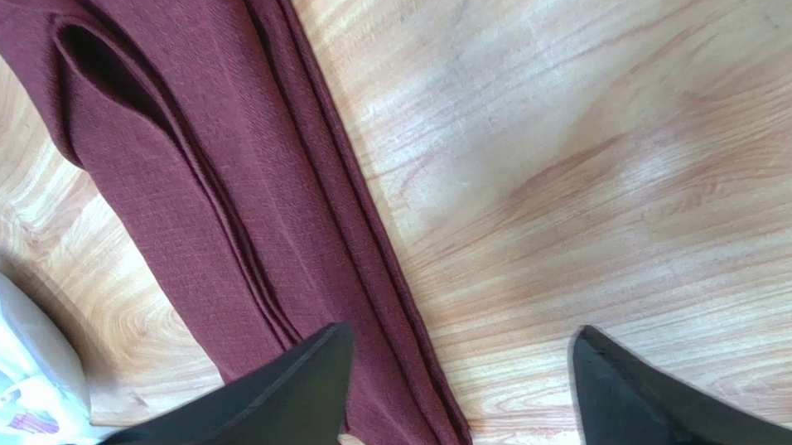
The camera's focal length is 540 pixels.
Prompt: Operator question: is the red cloth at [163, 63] on the right of the gripper? True or false?
Response: False

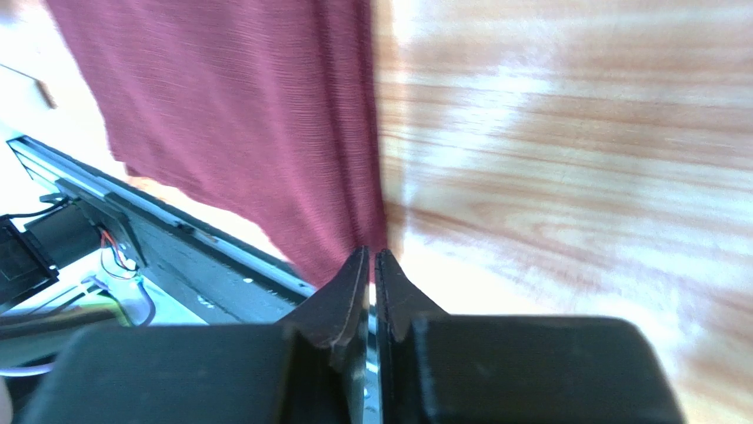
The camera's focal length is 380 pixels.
Prompt: Operator question: is the red cloth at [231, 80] on the right of the gripper? True or false?
Response: False

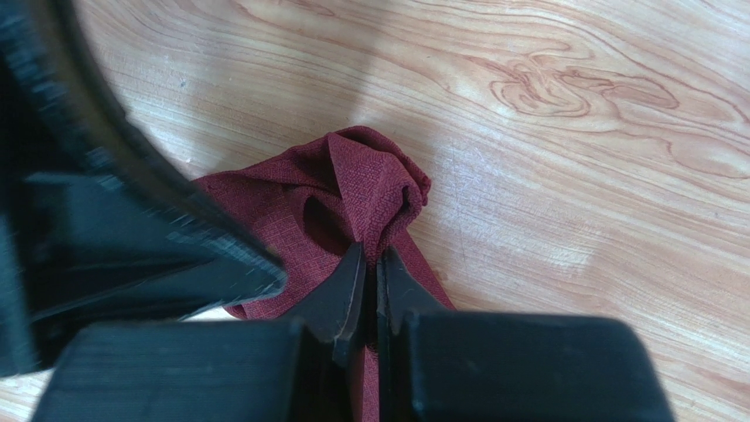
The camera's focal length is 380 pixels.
Prompt: Operator question: is the red cloth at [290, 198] on the right of the gripper? True or false?
Response: False

